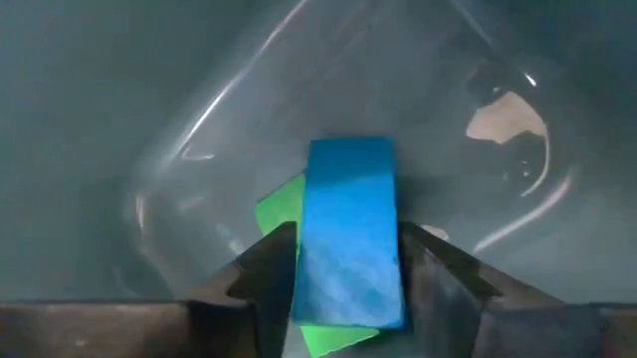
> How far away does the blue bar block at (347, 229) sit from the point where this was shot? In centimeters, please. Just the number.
9.7
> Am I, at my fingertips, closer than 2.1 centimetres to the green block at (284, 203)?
no
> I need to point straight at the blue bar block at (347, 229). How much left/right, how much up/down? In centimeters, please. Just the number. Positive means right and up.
[-0.2, 0.9]
